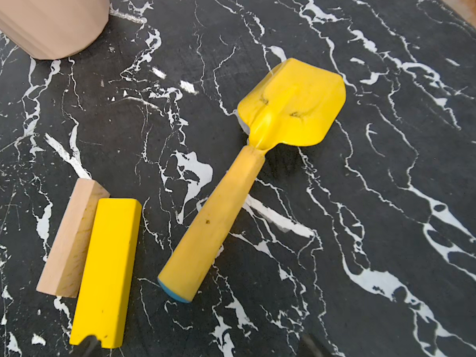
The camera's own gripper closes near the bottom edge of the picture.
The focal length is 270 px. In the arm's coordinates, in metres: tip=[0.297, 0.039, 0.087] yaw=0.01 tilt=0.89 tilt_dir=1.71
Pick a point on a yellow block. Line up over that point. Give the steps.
Yellow block: at (107, 277)
Going straight down, the gripper lands at: (221, 337)
Gap right in the image: about -0.073 m
Gap up in the image: about 0.034 m
Image right, in the arm's axes = (cos(yaw), sin(yaw)) = (cos(0.01), sin(0.01)) = (1.000, 0.010)
Image up, in the arm's axes = (-sin(yaw), cos(yaw)) = (-0.010, 1.000)
Move = gap right * image right + gap up * image up = -0.073 * (1.000, 0.010) + 0.034 * (-0.010, 1.000) = (-0.073, 0.033) m
New position = tip + move = (0.297, 0.039) + (-0.073, 0.033) = (0.224, 0.072) m
Distance to move = sqrt((-0.073)^2 + 0.033^2) = 0.080 m
Lined up to begin with (within 0.02 m)? 0.080 >= 0.02, so no
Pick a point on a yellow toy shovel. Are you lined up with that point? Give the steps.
Yellow toy shovel: at (288, 110)
Going straight down, the gripper lands at: (221, 337)
Gap right in the image: about 0.052 m
Gap up in the image: about 0.131 m
Image right, in the arm's axes = (cos(yaw), sin(yaw)) = (cos(0.01), sin(0.01)) = (1.000, 0.010)
Image up, in the arm's axes = (-sin(yaw), cos(yaw)) = (-0.010, 1.000)
Move = gap right * image right + gap up * image up = 0.052 * (1.000, 0.010) + 0.131 * (-0.010, 1.000) = (0.051, 0.132) m
New position = tip + move = (0.297, 0.039) + (0.051, 0.132) = (0.348, 0.171) m
Distance to move = sqrt(0.051^2 + 0.132^2) = 0.142 m
Lined up (within 0.02 m)? 0.142 >= 0.02, so no
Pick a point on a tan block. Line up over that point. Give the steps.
Tan block: at (59, 282)
Going straight down, the gripper lands at: (221, 337)
Gap right in the image: about -0.101 m
Gap up in the image: about 0.030 m
Image right, in the arm's axes = (cos(yaw), sin(yaw)) = (cos(0.01), sin(0.01)) = (1.000, 0.010)
Image up, in the arm's axes = (-sin(yaw), cos(yaw)) = (-0.010, 1.000)
Move = gap right * image right + gap up * image up = -0.101 * (1.000, 0.010) + 0.030 * (-0.010, 1.000) = (-0.101, 0.029) m
New position = tip + move = (0.297, 0.039) + (-0.101, 0.029) = (0.196, 0.068) m
Distance to move = sqrt((-0.101)^2 + 0.029^2) = 0.105 m
Lined up to begin with (within 0.02 m)? 0.105 >= 0.02, so no
